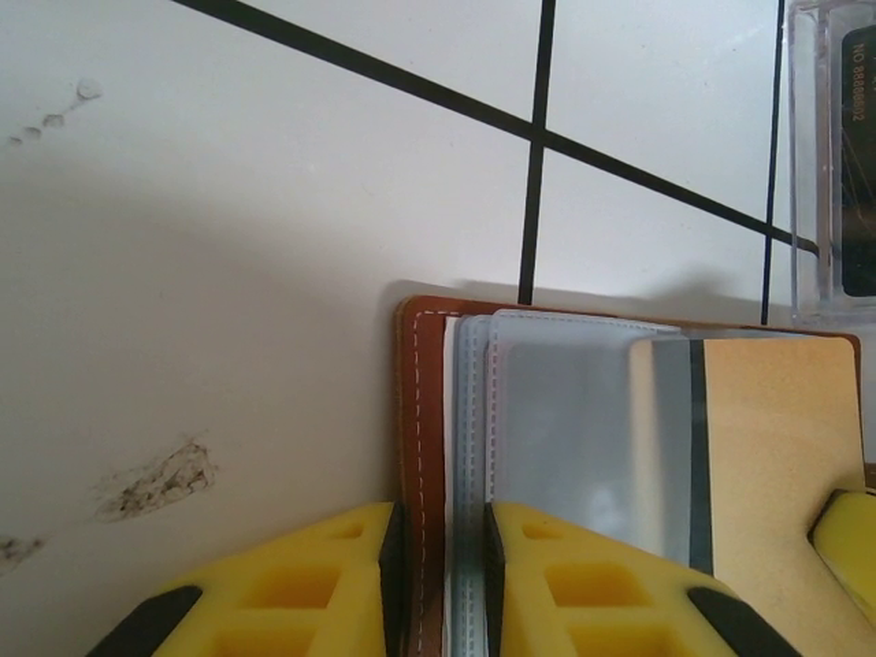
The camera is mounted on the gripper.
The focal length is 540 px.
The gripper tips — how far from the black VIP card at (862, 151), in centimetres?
19.1 cm
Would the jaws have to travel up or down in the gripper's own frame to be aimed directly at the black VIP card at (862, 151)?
up
